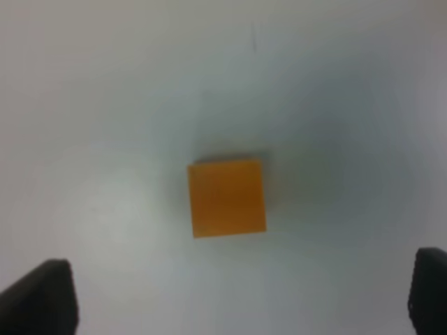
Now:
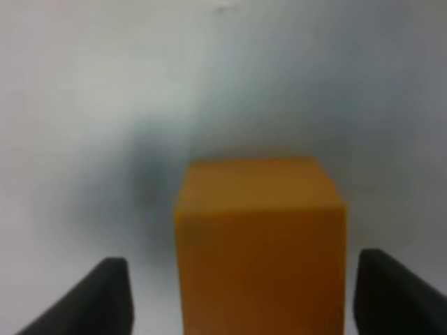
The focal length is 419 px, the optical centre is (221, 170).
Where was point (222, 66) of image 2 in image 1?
[203, 120]
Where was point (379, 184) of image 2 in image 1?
[282, 172]
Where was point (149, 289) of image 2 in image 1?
[171, 236]
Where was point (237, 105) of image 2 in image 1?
[211, 138]
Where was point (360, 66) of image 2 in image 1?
[265, 118]
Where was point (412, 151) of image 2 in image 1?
[294, 155]
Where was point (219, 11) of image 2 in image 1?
[201, 97]
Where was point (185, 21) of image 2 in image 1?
[186, 102]
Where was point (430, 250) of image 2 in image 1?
[312, 205]
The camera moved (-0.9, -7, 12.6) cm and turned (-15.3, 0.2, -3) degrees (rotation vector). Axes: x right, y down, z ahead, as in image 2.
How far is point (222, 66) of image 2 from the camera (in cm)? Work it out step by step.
Same point in image 1: (203, 120)
Lens distortion: small
Without the rotation = (203, 120) rotated by (15.3, -0.2, 3) degrees = (206, -1)
Shift in y = -1 − 66 = -67 px
Pixels from centre = -1 − 170 = -171 px
Depth = (focal length × move down − pixels from centre × move ahead) / shift = (419 × (-7) − (-171) × 12.6) / (-67) = (-2933 − (-2154.6)) / (-67) = -778.4 / (-67) = 11.6 cm
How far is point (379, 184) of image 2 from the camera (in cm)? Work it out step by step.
Same point in image 1: (282, 172)
Lens distortion: small
Without the rotation = (282, 172) rotated by (15.3, -0.2, 3) degrees = (285, 61)
Shift in y = 61 − 184 = -123 px
Pixels from centre = 61 − 170 = -109 px
Depth = (focal length × move down − pixels from centre × move ahead) / shift = (419 × (-7) − (-109) × 12.6) / (-123) = (-2933 − (-1373.4)) / (-123) = -1559.6 / (-123) = 12.7 cm
